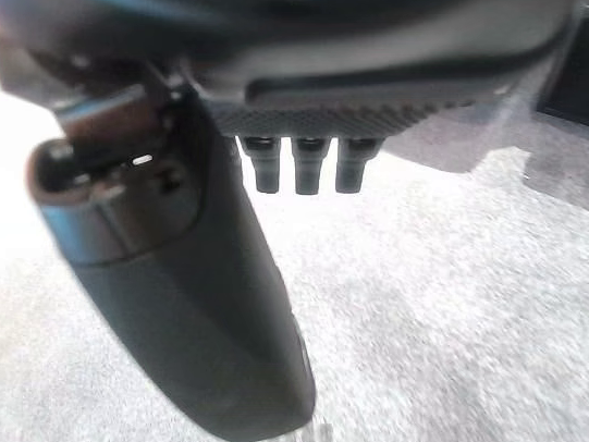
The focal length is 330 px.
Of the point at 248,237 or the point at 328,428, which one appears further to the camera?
the point at 328,428

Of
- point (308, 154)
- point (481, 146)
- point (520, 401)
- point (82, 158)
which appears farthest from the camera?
point (481, 146)

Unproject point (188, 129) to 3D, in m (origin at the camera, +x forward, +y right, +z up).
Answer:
(0.063, -0.021, 0.018)

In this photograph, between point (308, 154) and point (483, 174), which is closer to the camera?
point (308, 154)

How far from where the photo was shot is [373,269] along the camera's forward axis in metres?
0.57

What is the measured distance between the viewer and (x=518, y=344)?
1.514ft

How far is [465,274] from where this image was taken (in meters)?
0.52

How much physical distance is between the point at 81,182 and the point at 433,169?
0.65m

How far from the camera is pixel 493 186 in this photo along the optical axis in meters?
0.57

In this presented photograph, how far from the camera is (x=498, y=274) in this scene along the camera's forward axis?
0.51 metres

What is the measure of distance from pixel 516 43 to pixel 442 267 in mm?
532

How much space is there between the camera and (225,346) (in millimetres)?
75

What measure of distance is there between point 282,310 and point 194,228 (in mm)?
36

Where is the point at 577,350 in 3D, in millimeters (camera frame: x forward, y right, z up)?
(439, 365, -167)

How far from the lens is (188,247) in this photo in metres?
0.07

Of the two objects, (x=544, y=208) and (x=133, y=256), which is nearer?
(x=133, y=256)

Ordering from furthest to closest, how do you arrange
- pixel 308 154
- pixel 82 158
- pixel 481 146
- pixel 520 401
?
pixel 481 146
pixel 520 401
pixel 308 154
pixel 82 158

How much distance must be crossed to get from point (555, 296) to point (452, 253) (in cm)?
14.0

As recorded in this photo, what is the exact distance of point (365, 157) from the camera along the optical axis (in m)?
0.18

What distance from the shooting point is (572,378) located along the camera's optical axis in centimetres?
42.9

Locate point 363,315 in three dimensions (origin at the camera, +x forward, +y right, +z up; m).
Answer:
(0.541, 0.110, -0.153)

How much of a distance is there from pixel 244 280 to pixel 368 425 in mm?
496
